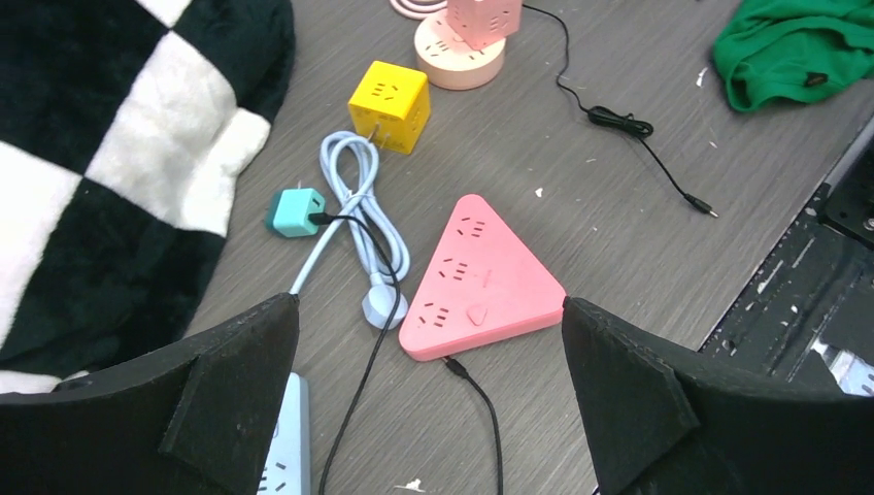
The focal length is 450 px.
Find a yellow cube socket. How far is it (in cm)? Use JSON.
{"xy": [390, 102], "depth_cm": 41.4}
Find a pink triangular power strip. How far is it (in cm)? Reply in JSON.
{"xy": [490, 296], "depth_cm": 35.2}
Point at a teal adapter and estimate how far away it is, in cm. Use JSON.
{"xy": [296, 203], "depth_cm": 40.6}
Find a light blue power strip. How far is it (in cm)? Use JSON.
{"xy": [283, 453], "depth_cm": 32.5}
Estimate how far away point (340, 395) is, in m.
0.366
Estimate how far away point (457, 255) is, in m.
0.375
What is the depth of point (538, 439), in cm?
34.4
